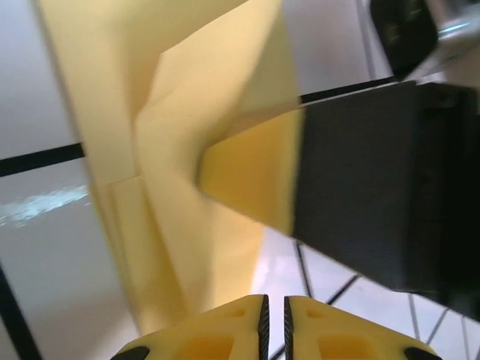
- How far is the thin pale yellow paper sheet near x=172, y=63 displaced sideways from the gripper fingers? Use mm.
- For the thin pale yellow paper sheet near x=172, y=63: 34 mm to the left.
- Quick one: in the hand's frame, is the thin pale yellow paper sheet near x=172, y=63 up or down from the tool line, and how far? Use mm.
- The gripper's vertical error to the thin pale yellow paper sheet near x=172, y=63, expressed in its own frame, is 60 mm up.
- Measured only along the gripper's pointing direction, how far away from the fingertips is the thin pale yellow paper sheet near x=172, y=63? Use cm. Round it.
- 5 cm forward.
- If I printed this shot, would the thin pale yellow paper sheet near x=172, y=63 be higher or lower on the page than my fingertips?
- The thin pale yellow paper sheet near x=172, y=63 is higher in the shot.
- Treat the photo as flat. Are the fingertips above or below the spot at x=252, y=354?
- In the photo, the fingertips are above the spot at x=252, y=354.
